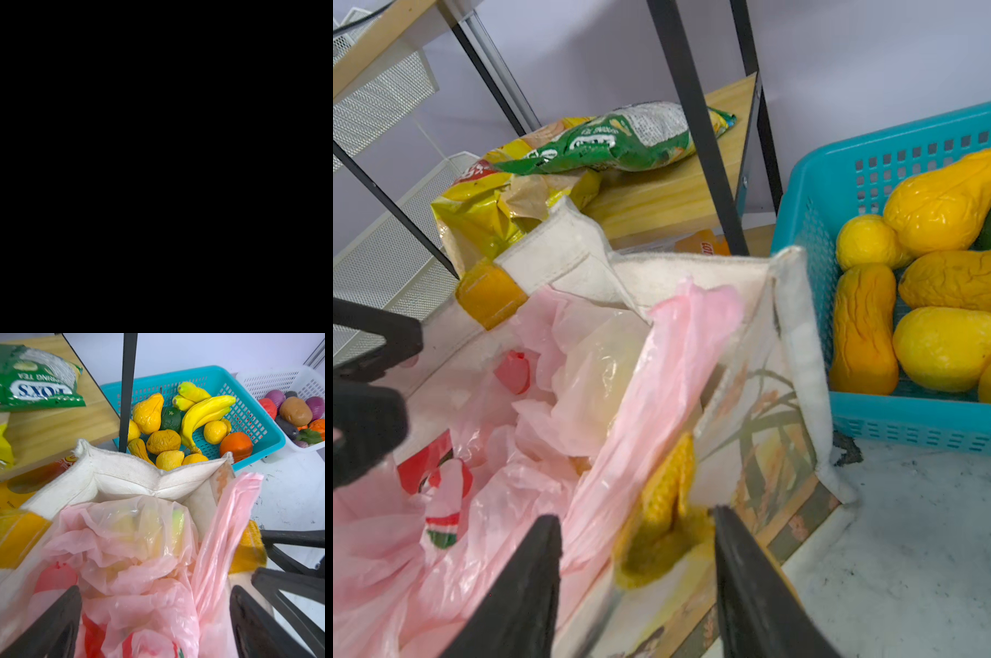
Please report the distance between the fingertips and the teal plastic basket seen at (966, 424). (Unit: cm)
Approximately 17.8cm.
